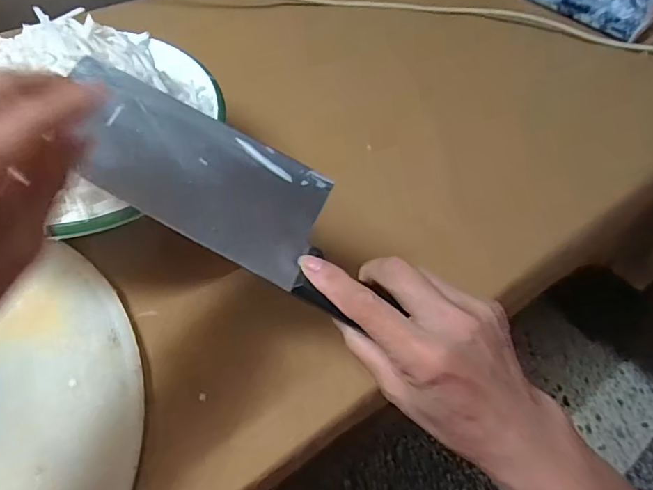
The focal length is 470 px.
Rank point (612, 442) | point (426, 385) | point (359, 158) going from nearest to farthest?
point (426, 385) → point (359, 158) → point (612, 442)

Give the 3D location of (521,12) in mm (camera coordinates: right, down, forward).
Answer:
(299, -368, 765)

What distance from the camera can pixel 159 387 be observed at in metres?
0.332

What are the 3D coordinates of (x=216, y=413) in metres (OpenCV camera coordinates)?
(-0.078, 0.116, 0.332)

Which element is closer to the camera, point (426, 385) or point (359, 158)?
point (426, 385)

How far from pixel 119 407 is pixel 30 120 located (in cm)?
21.9

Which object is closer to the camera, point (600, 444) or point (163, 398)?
point (163, 398)

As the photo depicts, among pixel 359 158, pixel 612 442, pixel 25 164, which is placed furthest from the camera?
pixel 612 442

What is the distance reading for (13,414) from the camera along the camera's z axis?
0.296 metres

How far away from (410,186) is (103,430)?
0.351 meters

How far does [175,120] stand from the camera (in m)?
0.290

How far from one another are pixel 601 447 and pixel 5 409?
123.0 cm

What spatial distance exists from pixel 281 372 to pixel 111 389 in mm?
120

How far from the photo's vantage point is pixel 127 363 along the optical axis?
0.331m

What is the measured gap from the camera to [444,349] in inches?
9.42

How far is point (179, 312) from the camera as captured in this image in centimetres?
36.7

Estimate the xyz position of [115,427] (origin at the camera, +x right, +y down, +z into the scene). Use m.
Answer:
(-0.141, 0.120, 0.309)

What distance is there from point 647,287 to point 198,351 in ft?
3.174

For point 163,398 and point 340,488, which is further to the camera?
point 340,488

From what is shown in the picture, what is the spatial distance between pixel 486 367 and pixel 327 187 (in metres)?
0.136

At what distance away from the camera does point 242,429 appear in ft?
1.081

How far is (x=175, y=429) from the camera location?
1.048 ft

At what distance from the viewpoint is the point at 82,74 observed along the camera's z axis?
0.902 feet
